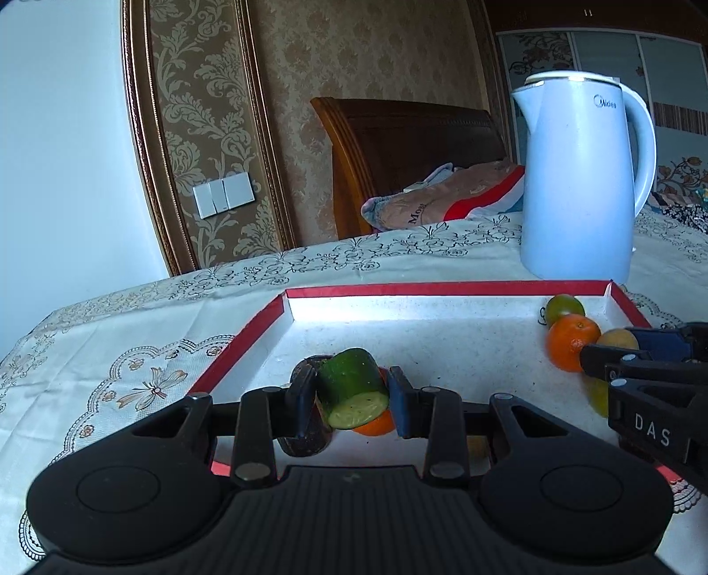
### What is the range offset of pixel (367, 139) behind the cucumber chunk seen at (354, 388) in centimeters?
Looks like 100.2cm.

### Judging from the image, how far is pixel (250, 204) from the red-rimmed tray seen at (447, 290) in centimeters?
It's about 78.1cm.

### Please compute the straight-line distance between pixel (128, 226) and the cucumber chunk seen at (354, 388). Answer in centimeters.
Best guess: 81.9cm.

### Which is nearer to us in this shot, pixel (214, 140) or the red-rimmed tray seen at (447, 290)?
Going with the red-rimmed tray seen at (447, 290).

